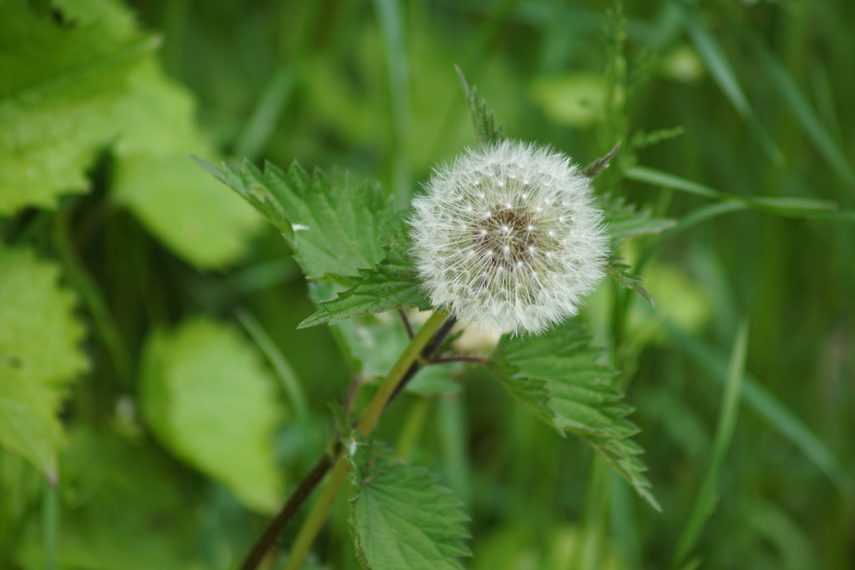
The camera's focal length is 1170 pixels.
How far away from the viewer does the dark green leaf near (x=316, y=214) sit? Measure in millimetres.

255 millimetres

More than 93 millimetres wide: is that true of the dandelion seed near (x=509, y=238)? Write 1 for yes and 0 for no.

0

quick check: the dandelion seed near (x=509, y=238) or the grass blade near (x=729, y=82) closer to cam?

the dandelion seed

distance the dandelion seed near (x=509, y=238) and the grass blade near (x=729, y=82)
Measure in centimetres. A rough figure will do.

16 centimetres

